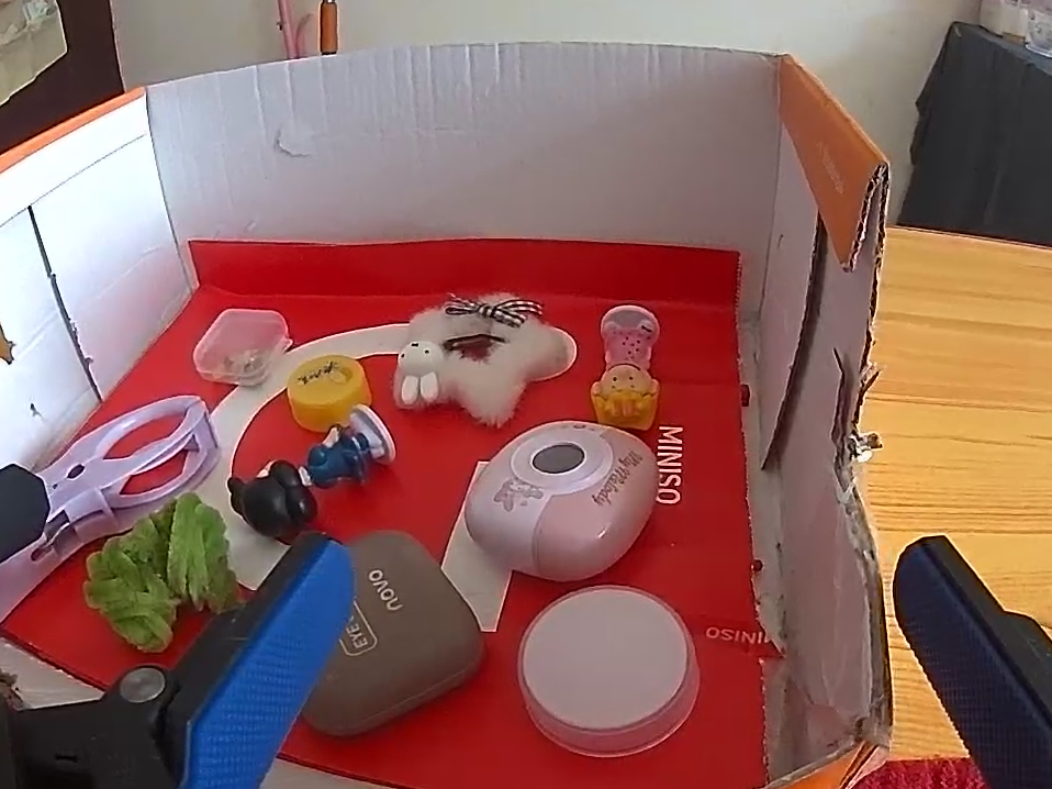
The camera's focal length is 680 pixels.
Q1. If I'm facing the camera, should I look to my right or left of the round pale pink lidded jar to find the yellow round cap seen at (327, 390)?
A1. Right.

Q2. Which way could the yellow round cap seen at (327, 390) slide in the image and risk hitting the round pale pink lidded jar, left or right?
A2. Right.

